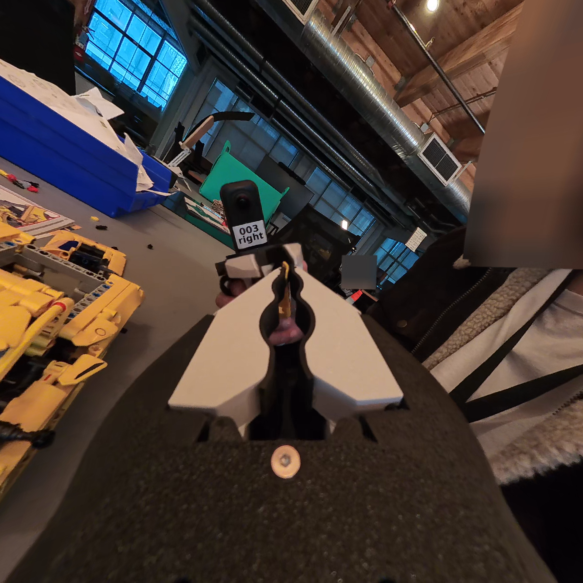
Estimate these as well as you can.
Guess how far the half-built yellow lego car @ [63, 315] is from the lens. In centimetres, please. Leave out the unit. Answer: 13.6
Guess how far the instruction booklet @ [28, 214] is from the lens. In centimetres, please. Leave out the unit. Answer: 28.7
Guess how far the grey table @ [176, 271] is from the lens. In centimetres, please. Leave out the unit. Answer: 40.3
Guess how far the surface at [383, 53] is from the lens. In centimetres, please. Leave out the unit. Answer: 340.0
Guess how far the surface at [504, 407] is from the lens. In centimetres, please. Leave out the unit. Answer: 20.6
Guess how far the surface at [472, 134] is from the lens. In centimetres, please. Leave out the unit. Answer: 354.3
